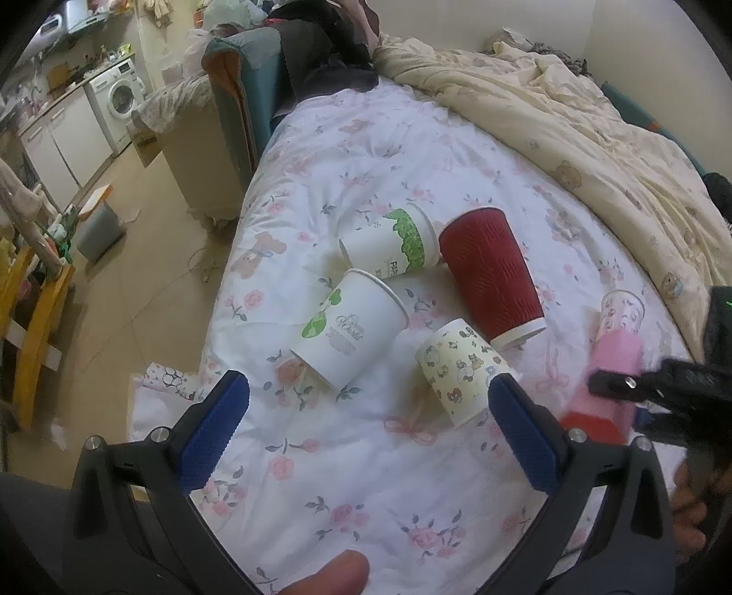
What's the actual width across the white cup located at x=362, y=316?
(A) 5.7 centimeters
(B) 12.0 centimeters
A
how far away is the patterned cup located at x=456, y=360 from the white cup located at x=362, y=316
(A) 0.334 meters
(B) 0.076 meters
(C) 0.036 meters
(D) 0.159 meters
B
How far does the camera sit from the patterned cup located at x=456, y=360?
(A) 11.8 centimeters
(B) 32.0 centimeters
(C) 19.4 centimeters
C
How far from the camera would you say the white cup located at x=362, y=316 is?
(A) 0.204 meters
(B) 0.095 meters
A
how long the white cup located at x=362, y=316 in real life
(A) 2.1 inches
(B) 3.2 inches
B
